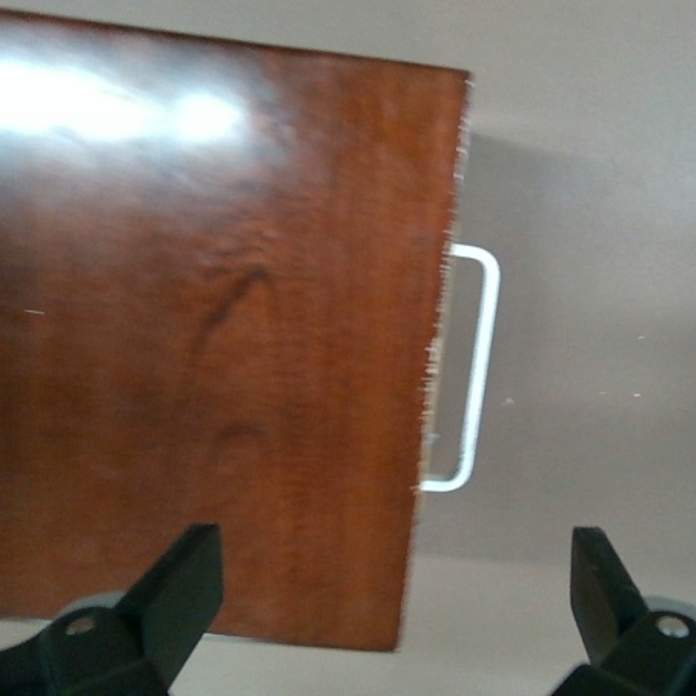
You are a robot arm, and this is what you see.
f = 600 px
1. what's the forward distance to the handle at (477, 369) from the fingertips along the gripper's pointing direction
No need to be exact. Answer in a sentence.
Along where the gripper points, the separation between its tips and the handle at (477, 369) is 388 mm.
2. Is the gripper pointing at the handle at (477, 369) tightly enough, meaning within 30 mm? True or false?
false
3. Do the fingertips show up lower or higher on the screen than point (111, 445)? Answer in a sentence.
In the shot, the fingertips appear lower than point (111, 445).
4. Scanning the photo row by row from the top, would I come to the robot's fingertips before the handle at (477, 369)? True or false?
False.
